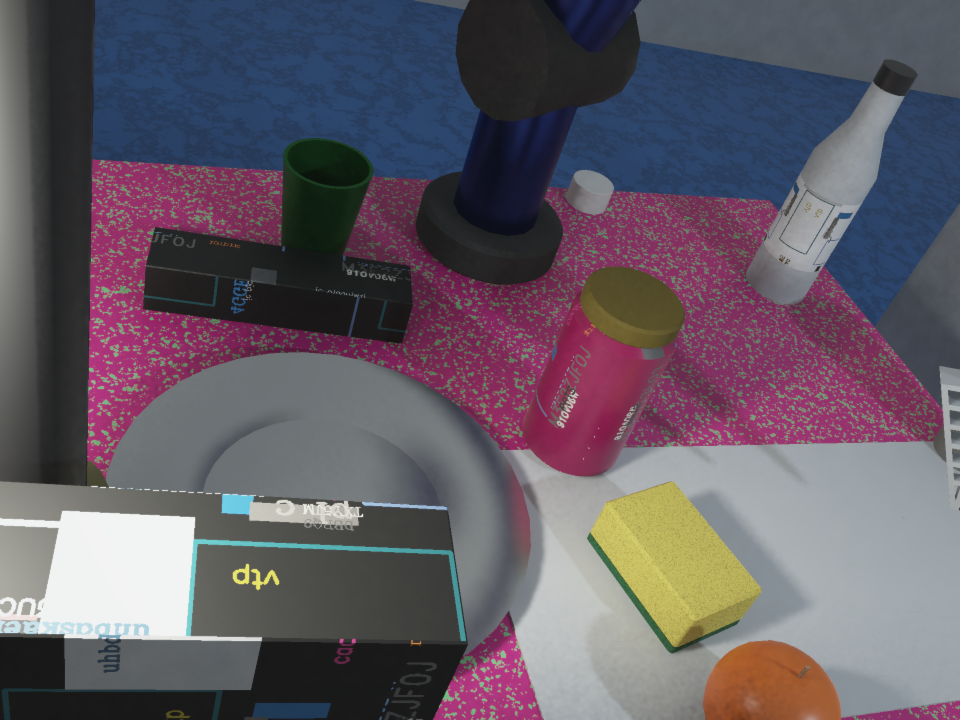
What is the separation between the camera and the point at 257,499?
13.57 inches

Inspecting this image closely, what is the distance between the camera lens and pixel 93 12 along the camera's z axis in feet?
0.908

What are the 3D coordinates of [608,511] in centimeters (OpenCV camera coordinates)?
(8.2, 9.7, 63.6)

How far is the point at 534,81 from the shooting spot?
0.722 meters

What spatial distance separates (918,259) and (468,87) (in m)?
2.152

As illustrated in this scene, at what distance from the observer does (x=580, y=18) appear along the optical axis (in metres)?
0.707

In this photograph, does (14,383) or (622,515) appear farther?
(622,515)

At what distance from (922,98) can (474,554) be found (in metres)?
3.445

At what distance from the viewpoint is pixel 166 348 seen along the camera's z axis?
69.1 centimetres

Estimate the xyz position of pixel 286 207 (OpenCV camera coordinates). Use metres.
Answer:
(-0.147, -0.116, 0.756)

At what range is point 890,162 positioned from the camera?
9.883 feet

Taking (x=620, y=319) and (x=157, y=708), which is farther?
(x=620, y=319)

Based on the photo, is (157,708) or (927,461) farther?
(927,461)

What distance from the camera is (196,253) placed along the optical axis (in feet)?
2.332

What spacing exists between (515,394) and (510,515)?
0.133 metres

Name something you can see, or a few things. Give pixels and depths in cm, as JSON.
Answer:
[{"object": "cup", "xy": [318, 204], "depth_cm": 73.7}, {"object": "box", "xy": [276, 286], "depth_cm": 71.0}]

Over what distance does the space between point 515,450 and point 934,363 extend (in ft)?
2.555

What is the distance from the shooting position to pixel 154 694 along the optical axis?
1.046 ft
